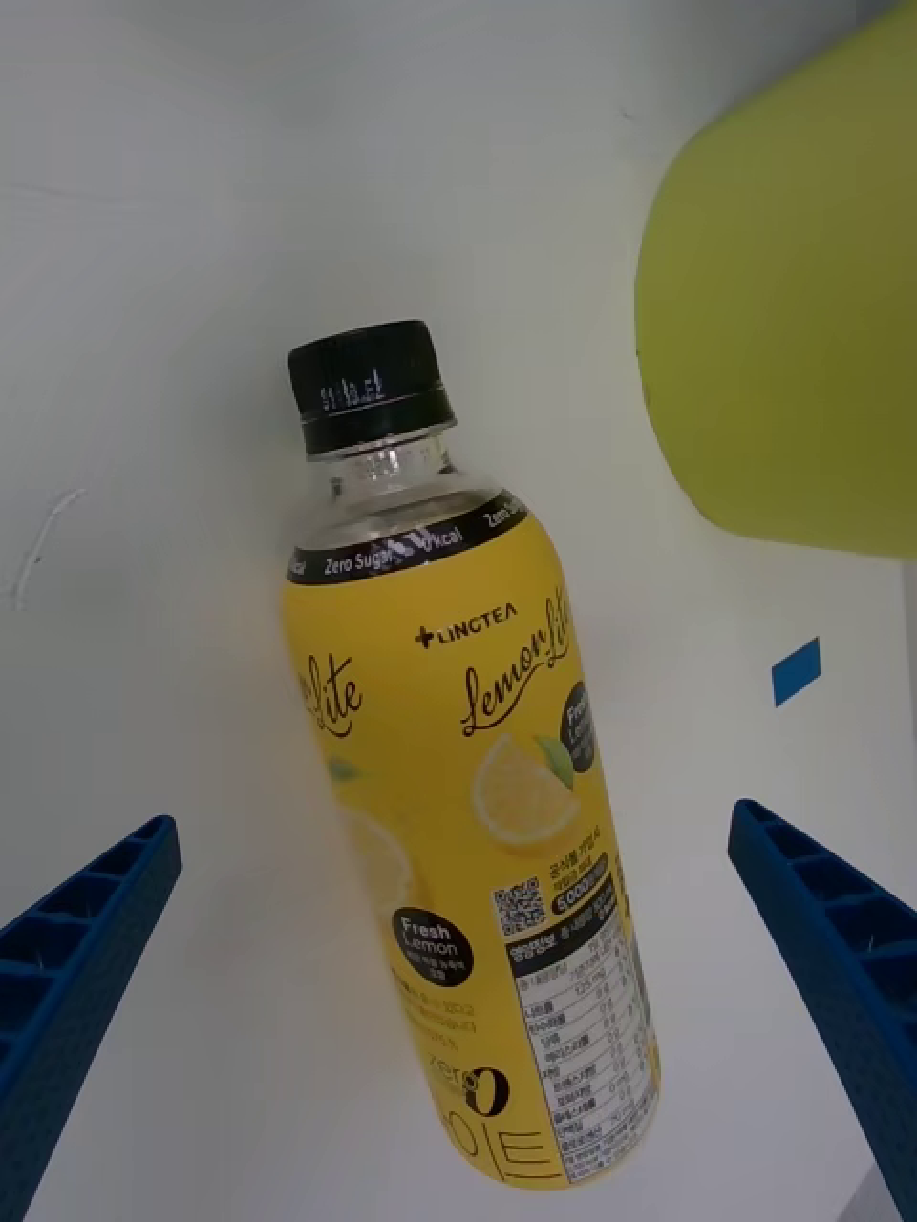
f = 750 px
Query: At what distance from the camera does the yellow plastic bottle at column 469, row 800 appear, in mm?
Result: About 150 mm.
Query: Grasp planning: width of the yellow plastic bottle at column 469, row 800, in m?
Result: About 0.060 m.
